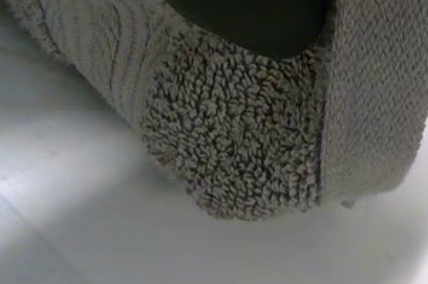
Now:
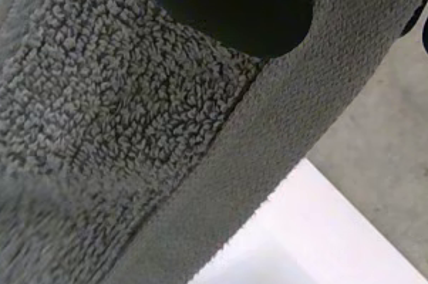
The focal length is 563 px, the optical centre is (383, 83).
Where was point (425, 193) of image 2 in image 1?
out of view
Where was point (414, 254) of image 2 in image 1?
out of view
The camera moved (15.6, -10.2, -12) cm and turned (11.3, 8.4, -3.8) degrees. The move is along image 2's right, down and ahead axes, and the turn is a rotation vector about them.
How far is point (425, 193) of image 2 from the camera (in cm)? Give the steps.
Match in image 1: out of view, so can't triangulate
Estimated depth ≈ 71.0 cm
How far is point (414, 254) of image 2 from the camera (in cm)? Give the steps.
Match in image 1: out of view, so can't triangulate
Estimated depth ≈ 72.5 cm
